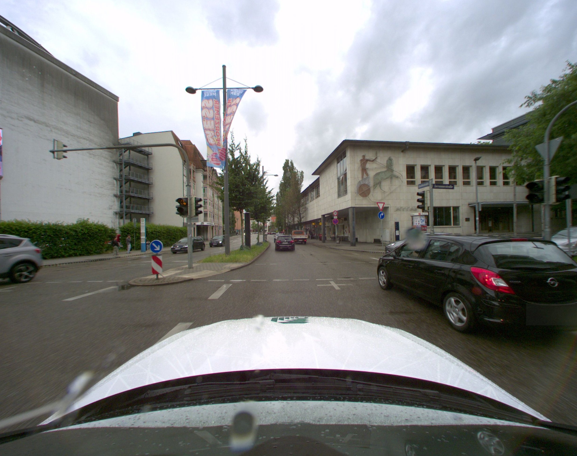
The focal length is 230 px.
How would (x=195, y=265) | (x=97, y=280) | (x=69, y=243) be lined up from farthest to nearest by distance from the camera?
(x=69, y=243) > (x=195, y=265) > (x=97, y=280)

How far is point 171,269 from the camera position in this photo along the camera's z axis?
9.79 m

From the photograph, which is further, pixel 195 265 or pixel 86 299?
pixel 195 265

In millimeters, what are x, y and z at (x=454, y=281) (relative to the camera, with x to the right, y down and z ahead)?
(2555, 812, 3505)

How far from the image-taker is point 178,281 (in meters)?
7.18

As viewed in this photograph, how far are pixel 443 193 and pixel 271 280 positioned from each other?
23562mm

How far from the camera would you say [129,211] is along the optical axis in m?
39.0

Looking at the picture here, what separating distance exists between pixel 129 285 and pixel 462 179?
29266mm

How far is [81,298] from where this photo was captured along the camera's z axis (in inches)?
223

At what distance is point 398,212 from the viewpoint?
895 inches

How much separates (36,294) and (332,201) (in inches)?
991

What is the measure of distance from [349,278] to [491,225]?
27024 millimetres

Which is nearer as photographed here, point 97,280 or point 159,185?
point 97,280

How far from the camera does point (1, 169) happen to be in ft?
82.2

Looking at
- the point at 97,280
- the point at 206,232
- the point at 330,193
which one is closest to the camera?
the point at 97,280

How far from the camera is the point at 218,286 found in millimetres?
6669

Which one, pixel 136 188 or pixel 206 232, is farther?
pixel 206 232

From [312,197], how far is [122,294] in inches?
1550

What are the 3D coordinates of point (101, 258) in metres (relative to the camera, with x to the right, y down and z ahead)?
(-14.87, 2.37, 17.94)

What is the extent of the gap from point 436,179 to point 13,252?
35169mm

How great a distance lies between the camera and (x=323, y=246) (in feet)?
85.2

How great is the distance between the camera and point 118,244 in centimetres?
1968

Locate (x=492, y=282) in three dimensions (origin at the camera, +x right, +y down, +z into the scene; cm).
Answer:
(254, 67, 285)
